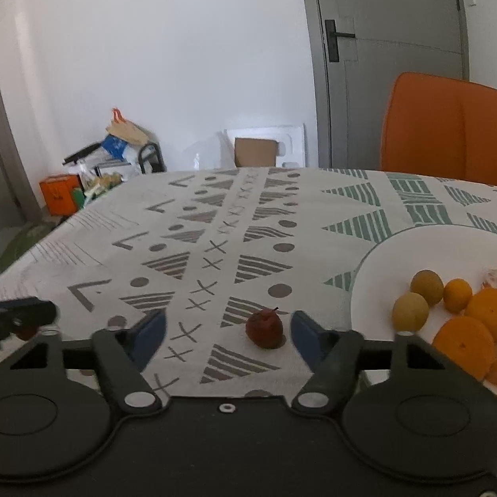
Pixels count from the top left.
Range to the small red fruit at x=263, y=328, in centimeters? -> 18.6 cm.
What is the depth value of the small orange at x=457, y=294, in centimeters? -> 16.2 cm.
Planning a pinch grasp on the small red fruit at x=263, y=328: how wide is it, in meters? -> 0.025 m.
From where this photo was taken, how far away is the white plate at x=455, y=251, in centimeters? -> 19.2 cm.
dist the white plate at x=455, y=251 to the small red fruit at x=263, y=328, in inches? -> 6.8 in.
